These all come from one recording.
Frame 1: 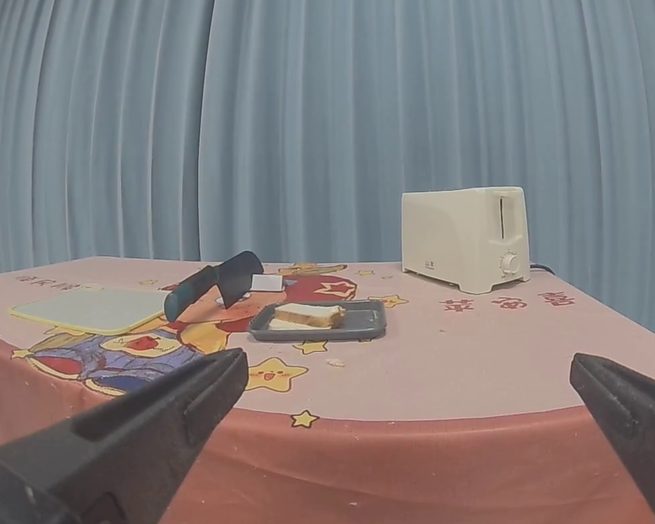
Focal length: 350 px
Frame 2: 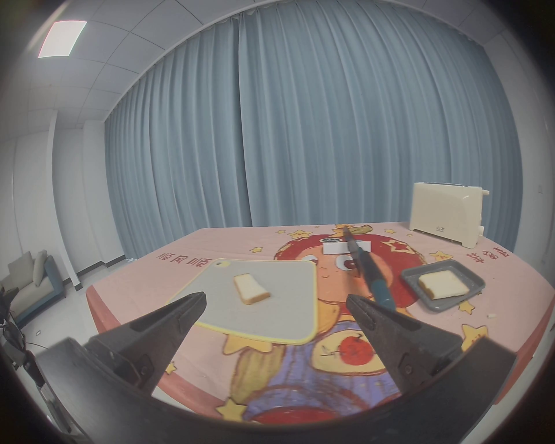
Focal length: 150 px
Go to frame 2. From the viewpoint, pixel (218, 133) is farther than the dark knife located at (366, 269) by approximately 875 mm.
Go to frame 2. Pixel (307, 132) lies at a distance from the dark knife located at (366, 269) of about 986 mm.
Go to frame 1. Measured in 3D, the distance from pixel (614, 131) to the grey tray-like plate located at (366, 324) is 1261 mm.
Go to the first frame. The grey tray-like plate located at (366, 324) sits 410 mm from the camera.
